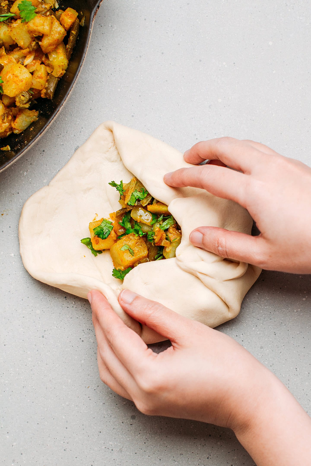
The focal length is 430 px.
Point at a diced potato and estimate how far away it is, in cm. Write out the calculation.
Location: (126, 255)
Edges: (113, 262), (143, 240)
Span in pixels = sqrt((143 - 113)**2 + (262 - 240)**2) = 37 px
True span ~ 3.0 cm
Depth = focal length * true span / span in pixels = 430 * 3.0 / 37 = 34.9 cm
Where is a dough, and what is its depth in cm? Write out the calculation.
Location: (95, 198)
Edges: (41, 188), (246, 289)
Span in pixels = sqrt((246 - 41)**2 + (289 - 188)**2) = 229 px
True span ~ 18.9 cm
Depth = focal length * true span / span in pixels = 430 * 18.9 / 229 = 35.5 cm
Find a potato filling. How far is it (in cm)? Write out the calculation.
Location: (135, 230)
Edges: (94, 255), (168, 208)
Span in pixels = sqrt((168 - 94)**2 + (255 - 208)**2) = 88 px
True span ~ 7.1 cm
Depth = focal length * true span / span in pixels = 430 * 7.1 / 88 = 34.7 cm
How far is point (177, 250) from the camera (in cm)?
33.3
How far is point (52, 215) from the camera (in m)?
0.372
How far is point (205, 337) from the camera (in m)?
0.306
